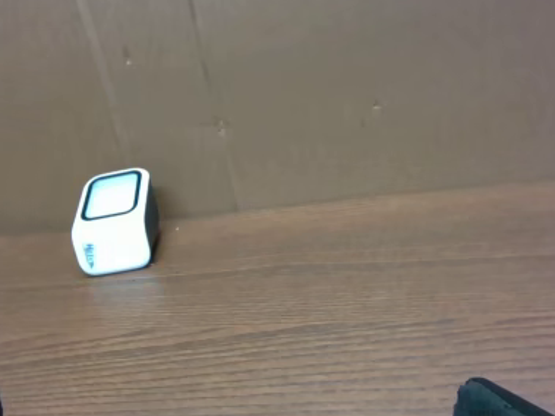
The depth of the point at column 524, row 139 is 22.7 inches.
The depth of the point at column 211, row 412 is 13.0 inches.
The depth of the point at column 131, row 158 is 25.7 inches.
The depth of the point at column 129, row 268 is 21.4 inches.
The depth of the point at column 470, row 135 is 22.9 inches.
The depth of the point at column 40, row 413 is 13.9 inches.
